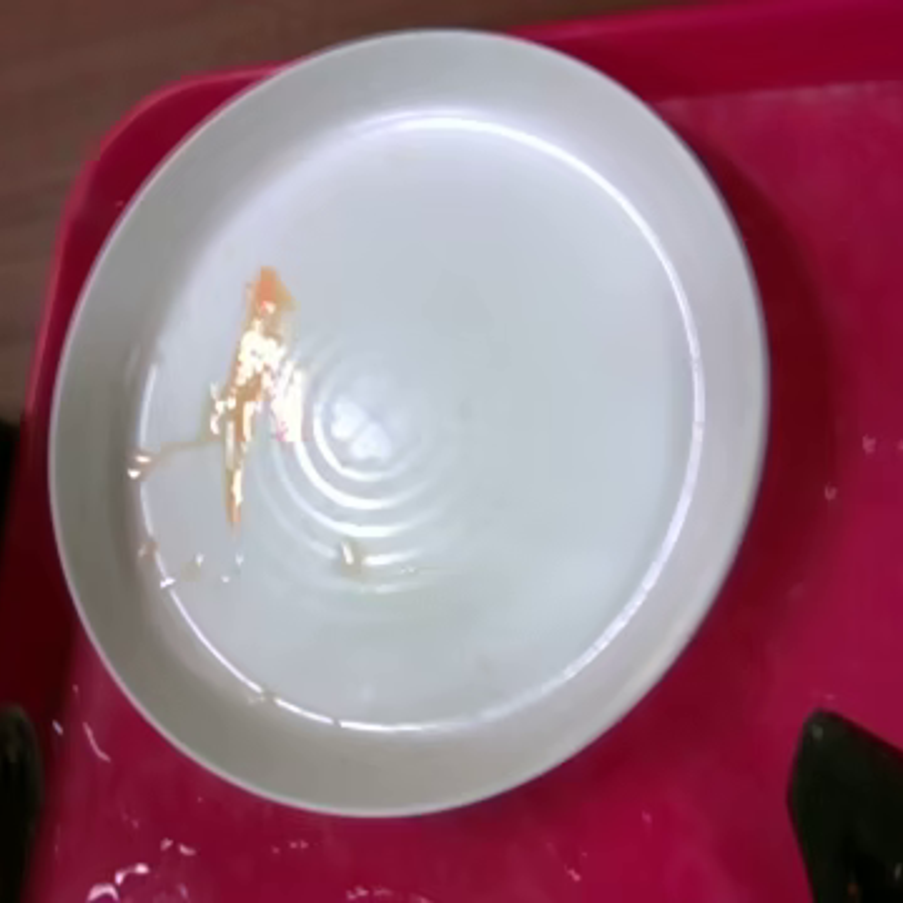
the white plate located at <380, 648> separation from fingertips: 103 millimetres
